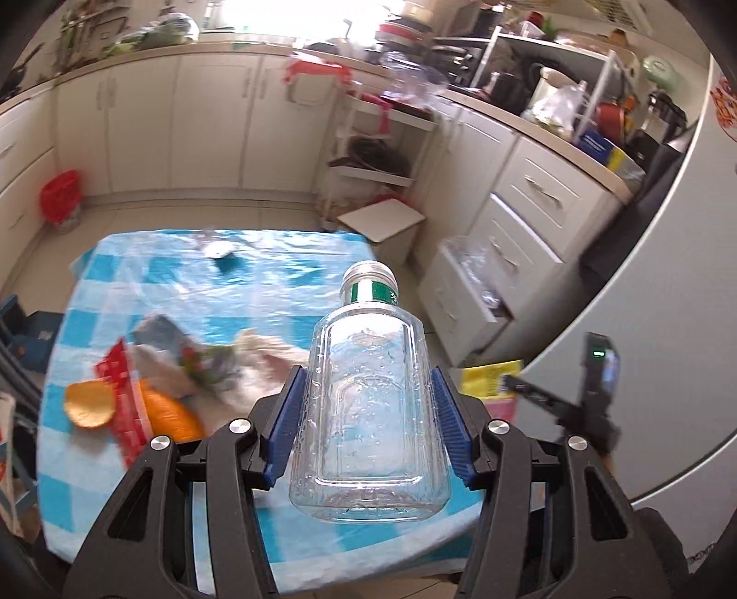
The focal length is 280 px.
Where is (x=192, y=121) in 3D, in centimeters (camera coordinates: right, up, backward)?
(-75.4, 76.9, -87.5)

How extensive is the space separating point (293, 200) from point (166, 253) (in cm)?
108.5

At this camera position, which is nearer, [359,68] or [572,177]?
[572,177]

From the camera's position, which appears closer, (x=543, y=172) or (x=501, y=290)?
(x=543, y=172)

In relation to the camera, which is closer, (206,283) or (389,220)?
(206,283)

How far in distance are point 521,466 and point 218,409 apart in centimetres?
26.6

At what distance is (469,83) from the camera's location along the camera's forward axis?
38.51 inches

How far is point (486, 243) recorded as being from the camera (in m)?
0.83

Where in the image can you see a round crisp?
(90,403)

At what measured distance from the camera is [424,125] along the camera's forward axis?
3.183ft

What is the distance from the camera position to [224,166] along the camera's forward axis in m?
1.09

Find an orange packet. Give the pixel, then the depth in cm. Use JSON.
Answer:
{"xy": [171, 415], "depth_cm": 19.3}

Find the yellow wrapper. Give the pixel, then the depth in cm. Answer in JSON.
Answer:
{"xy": [488, 380], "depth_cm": 36.2}

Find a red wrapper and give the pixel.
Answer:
[122,392]

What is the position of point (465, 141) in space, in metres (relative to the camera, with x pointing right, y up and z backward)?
(0.354, 0.569, -0.865)

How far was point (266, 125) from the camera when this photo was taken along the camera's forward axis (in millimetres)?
1014

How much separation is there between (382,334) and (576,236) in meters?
0.67

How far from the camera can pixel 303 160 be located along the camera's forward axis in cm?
119.2

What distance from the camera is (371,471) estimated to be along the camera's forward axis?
0.09m

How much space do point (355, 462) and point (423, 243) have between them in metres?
1.13

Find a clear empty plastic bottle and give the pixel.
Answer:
(369, 415)

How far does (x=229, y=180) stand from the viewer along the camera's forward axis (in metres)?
1.16

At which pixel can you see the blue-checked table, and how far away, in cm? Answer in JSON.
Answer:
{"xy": [277, 277], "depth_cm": 39.7}
